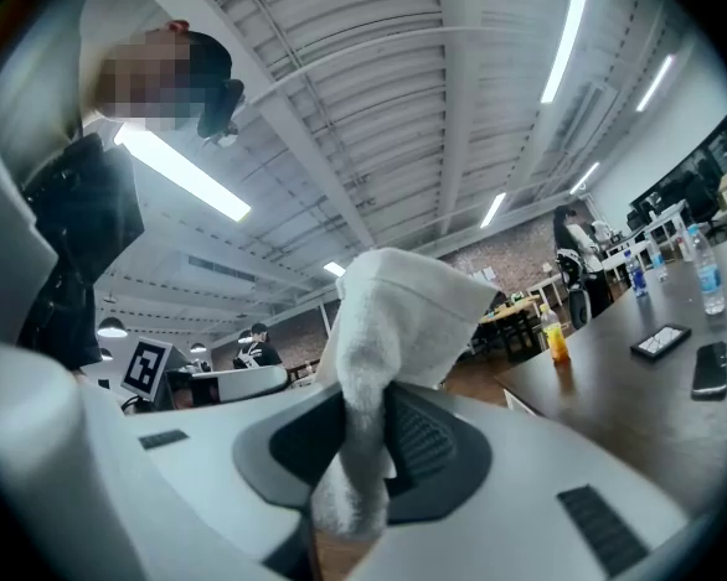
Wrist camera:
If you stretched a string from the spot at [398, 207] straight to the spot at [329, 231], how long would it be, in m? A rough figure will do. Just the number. 1.34
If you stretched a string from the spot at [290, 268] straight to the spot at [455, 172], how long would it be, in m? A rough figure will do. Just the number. 3.66
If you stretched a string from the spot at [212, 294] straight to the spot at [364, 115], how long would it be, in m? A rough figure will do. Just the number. 4.65
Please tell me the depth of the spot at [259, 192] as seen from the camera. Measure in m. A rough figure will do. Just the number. 1.94
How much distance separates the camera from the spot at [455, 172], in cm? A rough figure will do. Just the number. 223
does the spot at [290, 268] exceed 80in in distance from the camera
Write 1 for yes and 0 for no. 1
